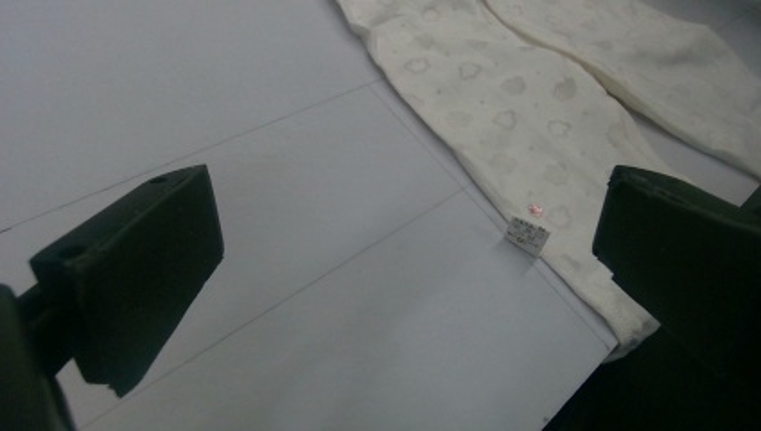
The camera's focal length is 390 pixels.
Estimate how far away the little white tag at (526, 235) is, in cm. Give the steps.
Actual size ≈ 1.9 cm
Opposite edges: (509, 226), (544, 244)
Size in pixels = √((544 - 509)² + (244 - 226)²) = 39 px
Distance from the camera = focal length × actual size / size in pixels = 390 × 1.9 / 39 = 19.0 cm
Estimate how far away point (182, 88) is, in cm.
22.1
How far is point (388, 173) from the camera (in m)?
0.215
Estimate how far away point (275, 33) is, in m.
0.258
